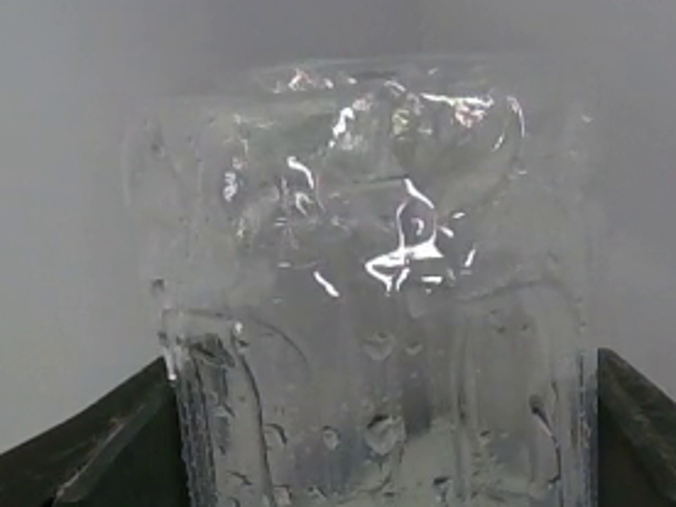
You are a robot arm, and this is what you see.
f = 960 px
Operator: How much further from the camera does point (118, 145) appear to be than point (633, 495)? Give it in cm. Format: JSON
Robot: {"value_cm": 32.8}
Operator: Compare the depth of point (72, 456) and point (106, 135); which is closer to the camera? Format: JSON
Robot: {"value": "point (72, 456)"}
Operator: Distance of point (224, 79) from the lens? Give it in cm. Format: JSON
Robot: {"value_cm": 44.3}
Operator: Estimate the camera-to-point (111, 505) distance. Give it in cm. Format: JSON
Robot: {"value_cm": 9.6}
